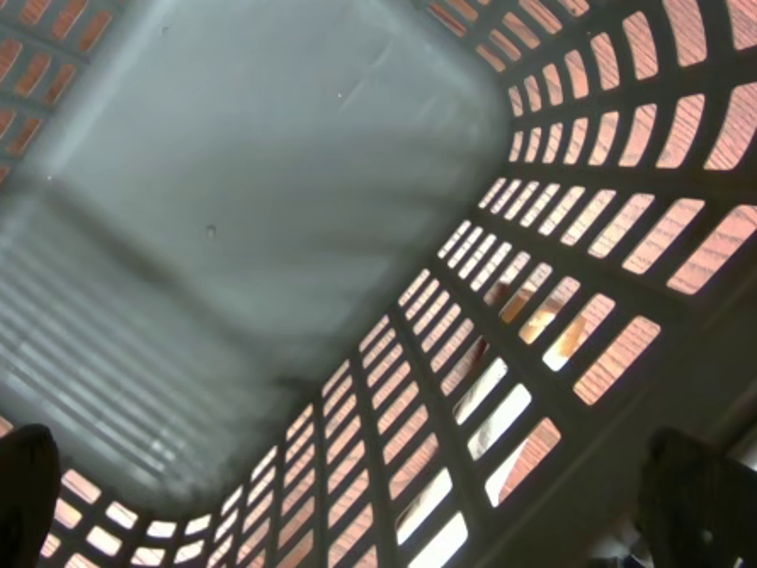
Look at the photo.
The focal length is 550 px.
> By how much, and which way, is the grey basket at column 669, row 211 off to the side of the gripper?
Right by 10 cm
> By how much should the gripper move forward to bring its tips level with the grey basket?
About 8 cm
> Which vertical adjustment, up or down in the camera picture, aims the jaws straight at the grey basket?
Up
